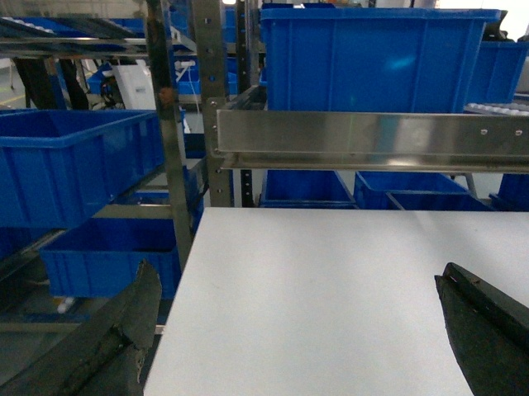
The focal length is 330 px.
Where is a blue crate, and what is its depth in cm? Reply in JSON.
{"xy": [336, 59], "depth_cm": 52.1}
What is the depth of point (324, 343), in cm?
38.1
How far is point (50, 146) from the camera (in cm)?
54.6
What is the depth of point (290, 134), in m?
0.552
